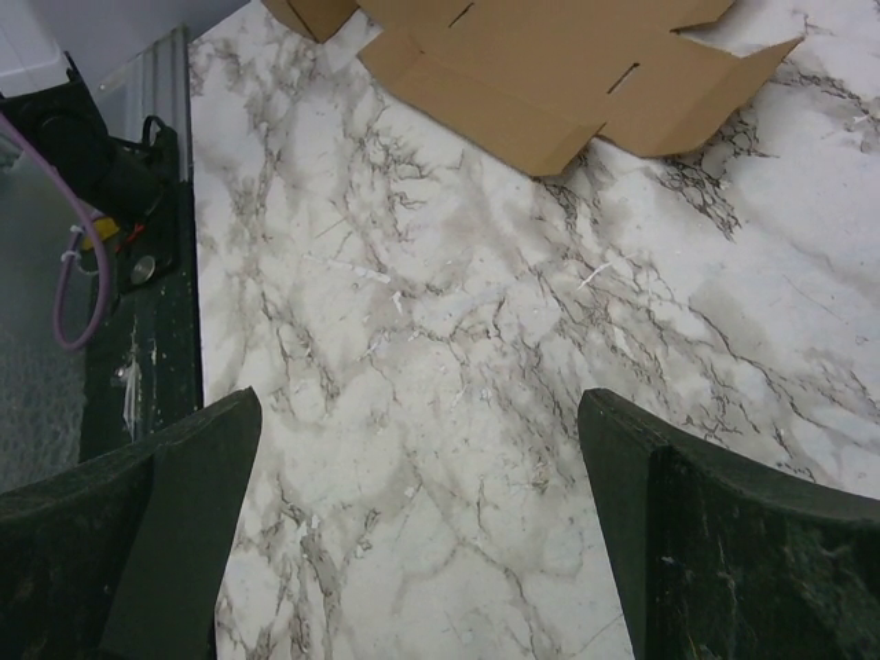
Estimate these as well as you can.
> Please report the left/right offset of the box at 532,79 from the gripper.
1) right: 7.9 centimetres 2) left: 7.9 centimetres
1)
> Along the gripper's pointing direction, how far is the fingertip plane from the box at 532,79?
1) 32.1 centimetres 2) 21.2 centimetres
1)
